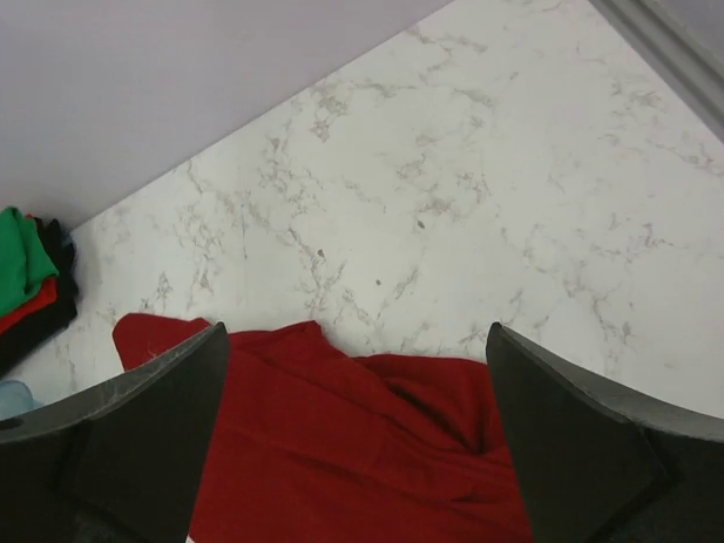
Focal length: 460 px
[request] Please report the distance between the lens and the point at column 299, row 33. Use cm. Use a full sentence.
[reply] The point at column 299, row 33 sits 65.7 cm from the camera.
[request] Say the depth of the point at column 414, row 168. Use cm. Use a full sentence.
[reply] Measured from the camera, the point at column 414, row 168 is 55.0 cm away.
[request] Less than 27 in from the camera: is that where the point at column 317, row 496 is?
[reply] Yes.
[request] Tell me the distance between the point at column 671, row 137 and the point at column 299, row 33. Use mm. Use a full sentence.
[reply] The vector from the point at column 671, row 137 to the point at column 299, row 33 has a length of 495 mm.
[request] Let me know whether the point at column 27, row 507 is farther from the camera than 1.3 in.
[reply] Yes.
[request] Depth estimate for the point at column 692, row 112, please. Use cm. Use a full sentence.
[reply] Along the camera's viewing axis, the point at column 692, row 112 is 42.7 cm out.
